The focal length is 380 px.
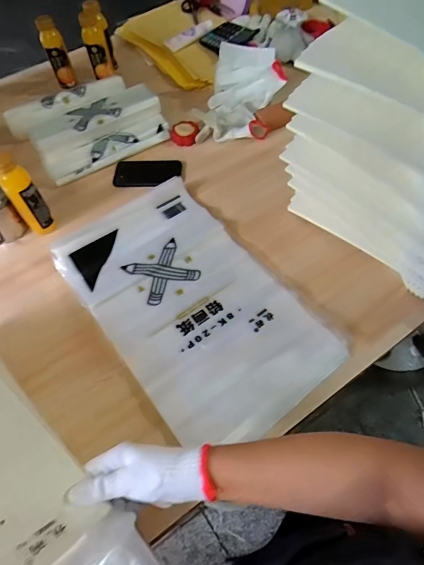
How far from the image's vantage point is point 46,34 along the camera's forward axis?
888 mm

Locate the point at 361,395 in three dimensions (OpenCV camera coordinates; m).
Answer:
(0.522, 0.393, 1.322)

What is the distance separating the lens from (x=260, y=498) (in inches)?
14.92

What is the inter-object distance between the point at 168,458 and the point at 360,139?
1.489 feet

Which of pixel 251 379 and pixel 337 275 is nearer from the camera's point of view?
pixel 251 379

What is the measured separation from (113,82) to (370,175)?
68.8 cm

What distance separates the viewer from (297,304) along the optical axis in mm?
634

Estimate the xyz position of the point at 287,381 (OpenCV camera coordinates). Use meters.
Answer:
(0.116, 0.152, 0.583)

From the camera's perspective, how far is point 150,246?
28.19 inches

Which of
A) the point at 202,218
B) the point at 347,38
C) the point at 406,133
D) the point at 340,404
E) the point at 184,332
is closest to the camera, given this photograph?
the point at 406,133

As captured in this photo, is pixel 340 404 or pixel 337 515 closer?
pixel 337 515

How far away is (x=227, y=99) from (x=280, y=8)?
16.90 inches

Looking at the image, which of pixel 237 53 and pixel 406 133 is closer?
pixel 406 133

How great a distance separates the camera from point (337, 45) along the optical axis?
531mm

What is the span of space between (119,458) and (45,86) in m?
0.982

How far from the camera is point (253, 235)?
781 mm

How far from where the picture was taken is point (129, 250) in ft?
2.330

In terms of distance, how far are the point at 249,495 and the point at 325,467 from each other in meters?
0.081

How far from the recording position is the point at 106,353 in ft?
2.032

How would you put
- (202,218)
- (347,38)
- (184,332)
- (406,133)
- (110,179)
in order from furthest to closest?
(110,179) > (202,218) > (184,332) > (347,38) > (406,133)

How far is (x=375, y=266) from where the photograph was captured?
0.647 metres

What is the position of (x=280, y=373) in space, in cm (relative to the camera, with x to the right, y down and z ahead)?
(10.7, 14.2, 59.3)

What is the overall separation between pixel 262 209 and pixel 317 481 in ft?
1.855
